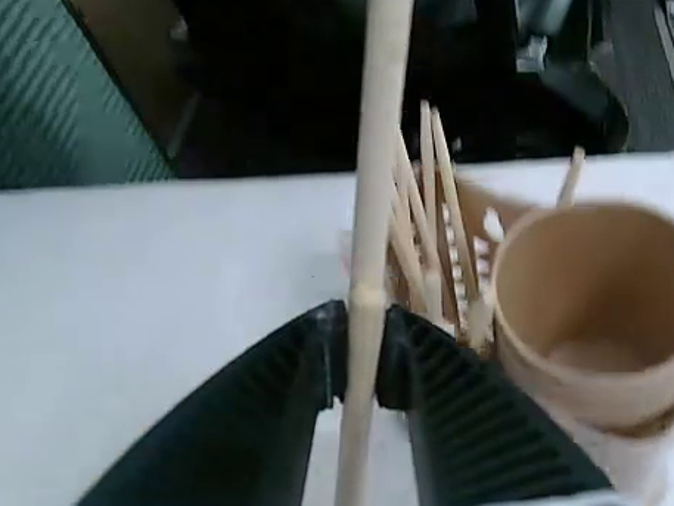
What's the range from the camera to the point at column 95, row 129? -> 1112 millimetres.
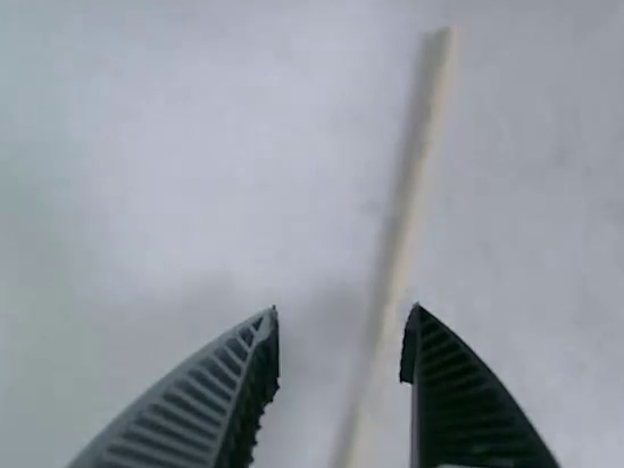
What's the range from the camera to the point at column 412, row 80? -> 124 millimetres.
